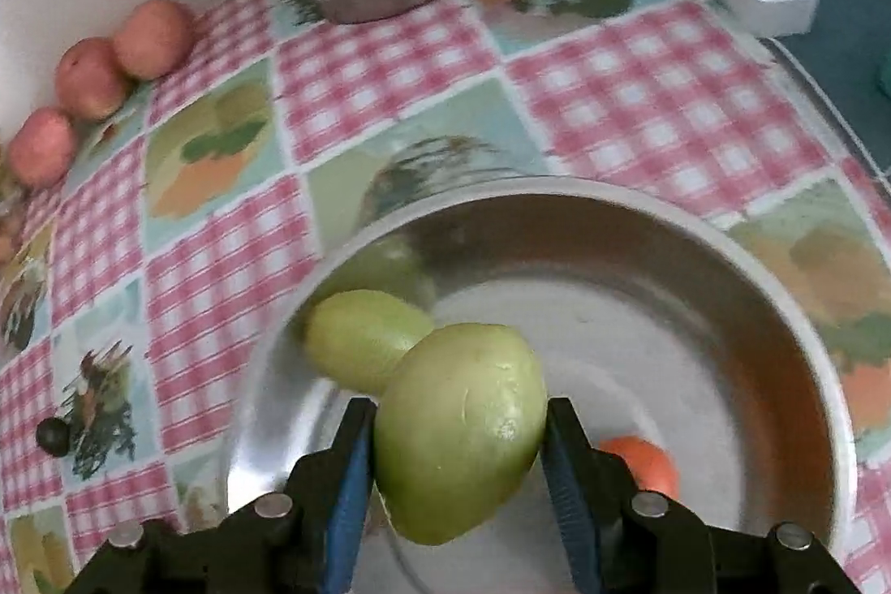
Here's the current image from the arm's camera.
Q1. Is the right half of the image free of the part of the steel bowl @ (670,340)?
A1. No

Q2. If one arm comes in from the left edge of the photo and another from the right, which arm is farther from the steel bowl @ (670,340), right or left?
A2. Left

